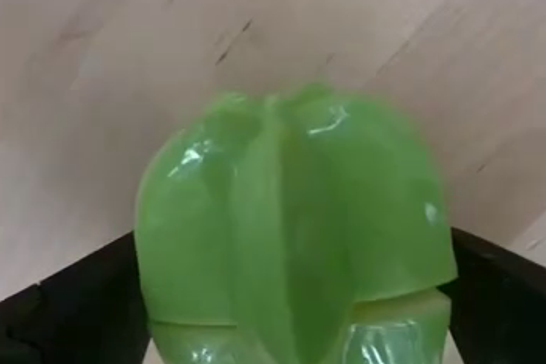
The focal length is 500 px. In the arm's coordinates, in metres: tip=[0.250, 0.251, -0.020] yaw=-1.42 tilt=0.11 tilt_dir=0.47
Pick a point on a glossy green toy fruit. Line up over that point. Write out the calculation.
Glossy green toy fruit: at (291, 259)
Spot straight below the gripper: (303, 250)
Error right in the picture ≈ -0.004 m
Error up in the picture ≈ 0.015 m
Picture right, in the arm's axes = (cos(yaw), sin(yaw)) = (cos(-1.42), sin(-1.42)) = (0.150, -0.989)
Picture up, in the arm's axes = (-sin(yaw), cos(yaw)) = (0.989, 0.150)
Move = error right * picture right + error up * picture up = -0.004 * (0.150, -0.989) + 0.015 * (0.989, 0.150) = (0.014, 0.006) m
Goal = tip + move = (0.250, 0.251) + (0.014, 0.006) = (0.264, 0.257) m
Length of the move = sqrt(0.014^2 + 0.006^2) = 0.015 m
Already lined up (within 0.02 m)? 0.015 < 0.02, so yes
